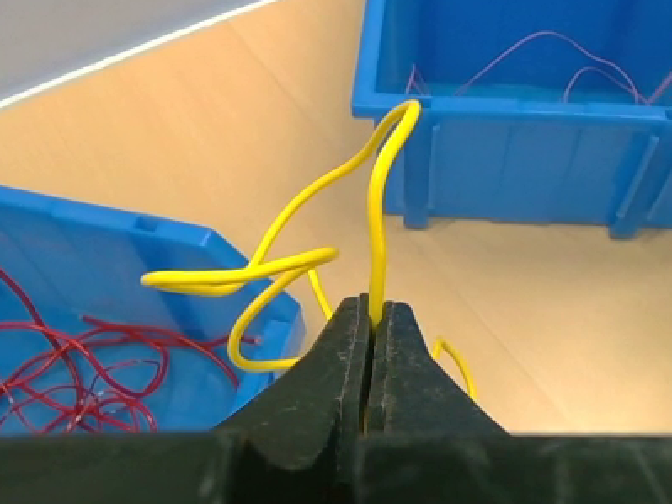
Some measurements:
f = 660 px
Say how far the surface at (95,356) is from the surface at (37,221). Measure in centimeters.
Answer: They're about 10.2 cm apart.
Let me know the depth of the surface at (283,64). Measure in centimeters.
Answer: 53.0 cm from the camera.
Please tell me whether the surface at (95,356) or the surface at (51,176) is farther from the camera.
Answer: Probably the surface at (51,176).
